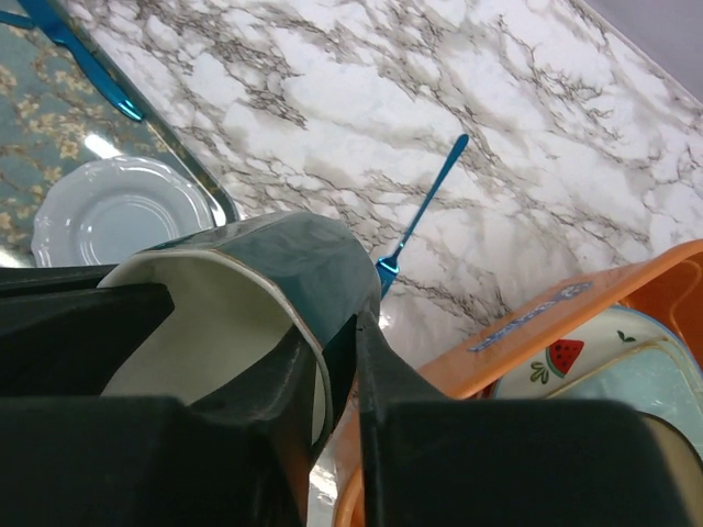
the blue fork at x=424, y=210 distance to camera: 44.5 centimeters.
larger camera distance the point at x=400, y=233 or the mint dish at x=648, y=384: The point at x=400, y=233.
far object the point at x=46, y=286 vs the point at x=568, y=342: The point at x=568, y=342.
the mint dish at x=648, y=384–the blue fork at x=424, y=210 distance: 24.7 centimeters.
